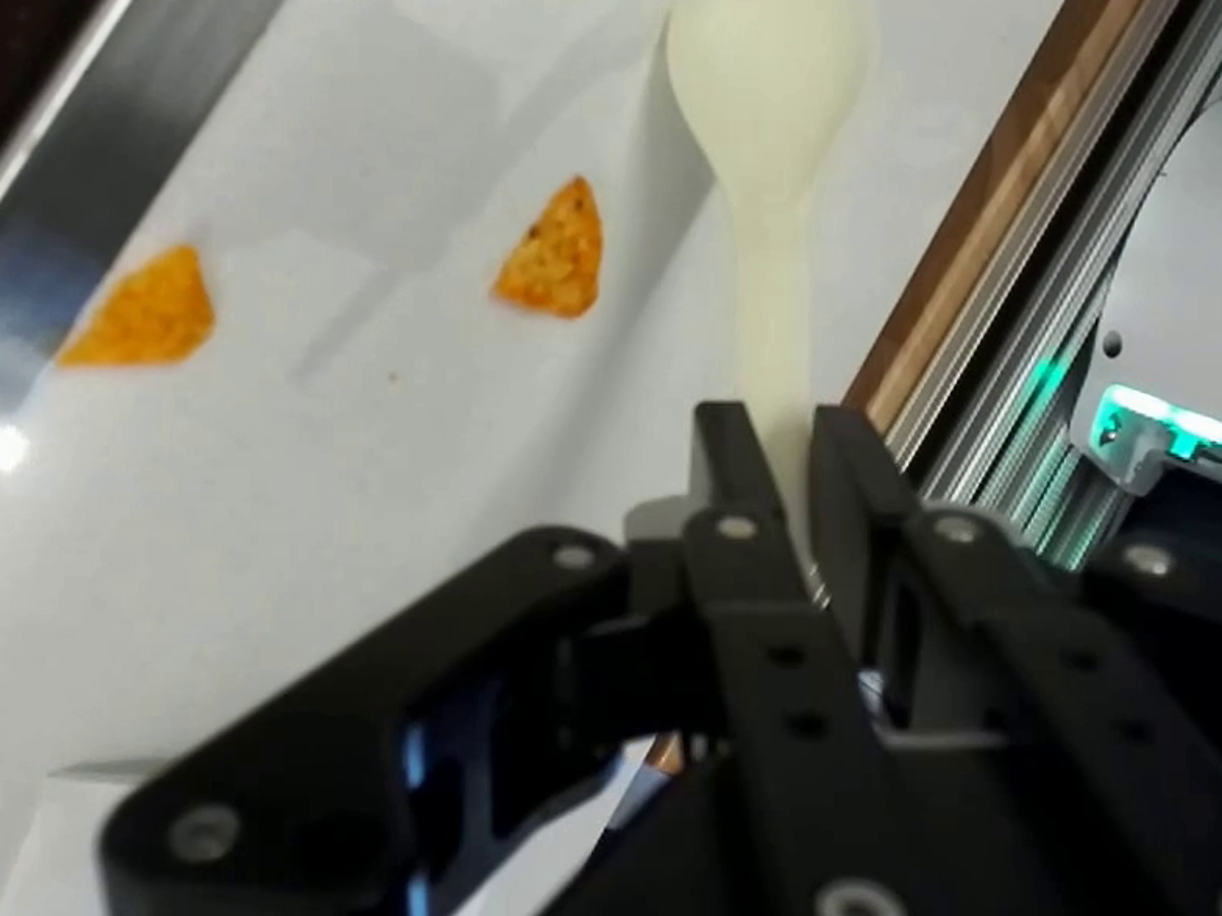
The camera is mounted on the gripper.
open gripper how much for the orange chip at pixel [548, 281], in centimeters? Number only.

2.2

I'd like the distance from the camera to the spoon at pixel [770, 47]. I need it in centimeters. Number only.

20.1

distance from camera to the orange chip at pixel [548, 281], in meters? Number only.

0.205

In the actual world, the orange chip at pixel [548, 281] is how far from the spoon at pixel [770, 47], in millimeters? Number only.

56

